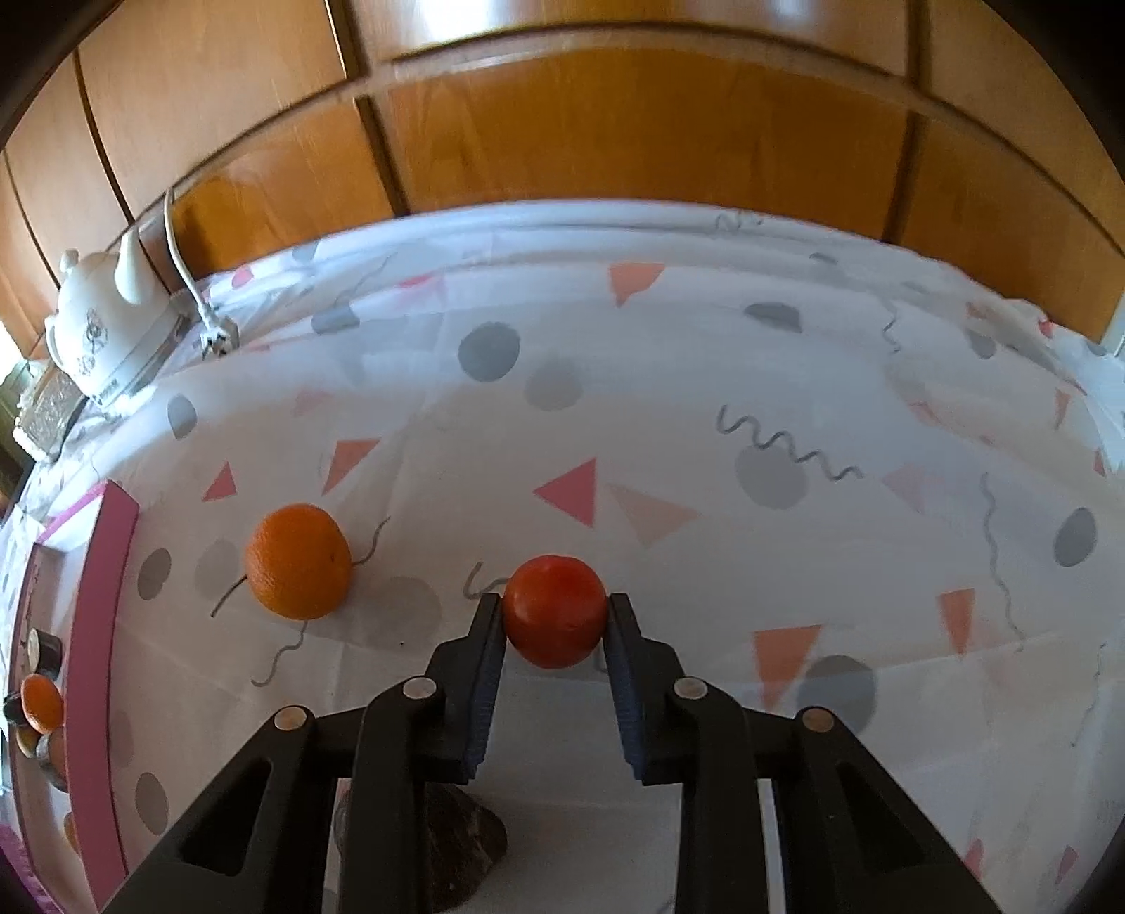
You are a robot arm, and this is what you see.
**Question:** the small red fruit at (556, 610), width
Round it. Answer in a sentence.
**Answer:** It measures about 3 cm.

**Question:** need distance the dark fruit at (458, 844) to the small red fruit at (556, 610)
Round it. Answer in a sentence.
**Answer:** The distance is about 7 cm.

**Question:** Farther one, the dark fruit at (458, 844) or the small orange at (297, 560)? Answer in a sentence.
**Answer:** The more distant is the small orange.

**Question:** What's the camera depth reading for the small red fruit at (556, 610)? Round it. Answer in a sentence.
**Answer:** I'd say 11 cm.

